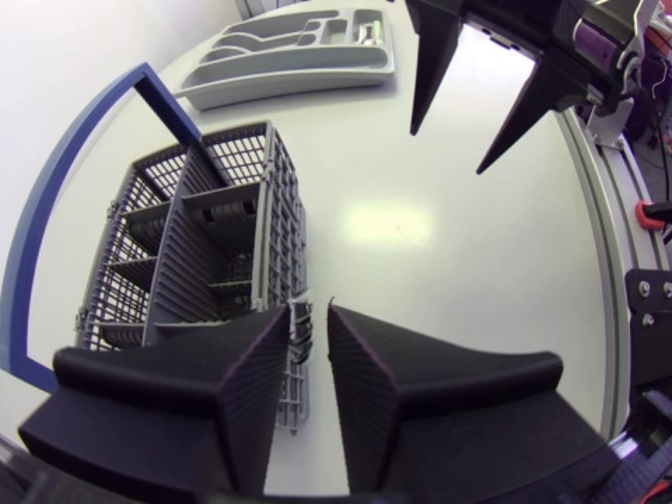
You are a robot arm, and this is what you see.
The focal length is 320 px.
The distance from the camera to the basket @ (188, 238) is two hundred twenty-three millimetres.
Along the optical axis, point (165, 60) is offset behind point (123, 100) by one hundred nine millimetres.
Comparing point (128, 76) and point (60, 60), the smaller distance from the camera belongs to point (128, 76).
